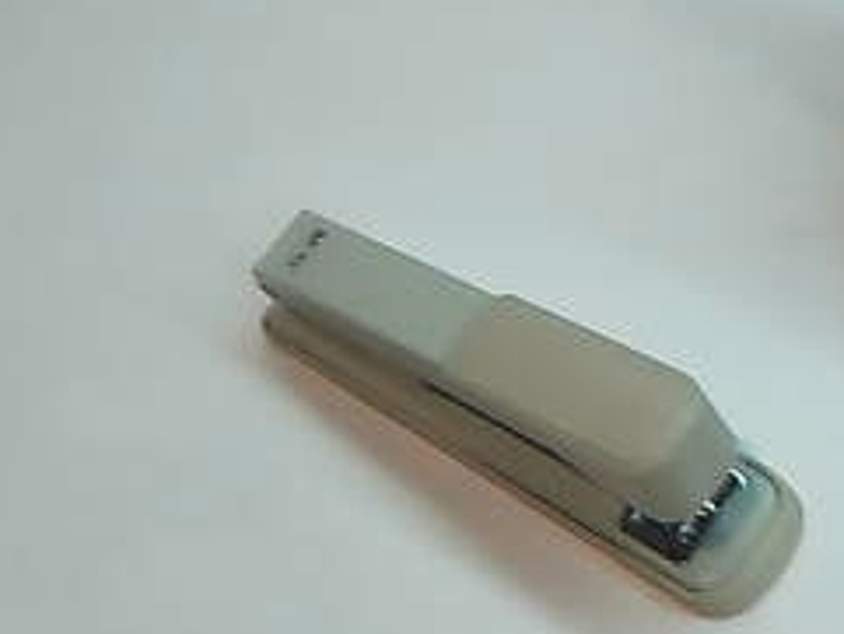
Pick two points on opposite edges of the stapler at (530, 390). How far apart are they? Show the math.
True size ~ 15.7 cm
Opposite edges: (284, 234), (790, 556)
Size in pixels = sqrt((790 - 284)**2 + (556 - 234)**2) = 600 px
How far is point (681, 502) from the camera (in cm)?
34.4
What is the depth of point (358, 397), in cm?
43.0
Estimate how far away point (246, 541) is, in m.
0.419
